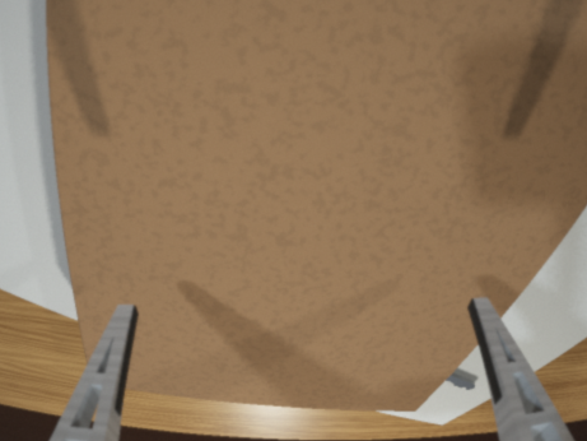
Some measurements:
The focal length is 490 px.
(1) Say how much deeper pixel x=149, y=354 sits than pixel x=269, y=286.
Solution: It's 1.1 inches deeper.
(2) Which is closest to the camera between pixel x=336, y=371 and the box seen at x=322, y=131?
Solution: The box seen at x=322, y=131 is closer to the camera.
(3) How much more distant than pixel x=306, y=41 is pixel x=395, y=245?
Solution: by 1.7 inches
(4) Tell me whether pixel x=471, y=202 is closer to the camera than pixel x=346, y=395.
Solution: yes
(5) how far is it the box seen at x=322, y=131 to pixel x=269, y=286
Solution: I get 2.3 inches.
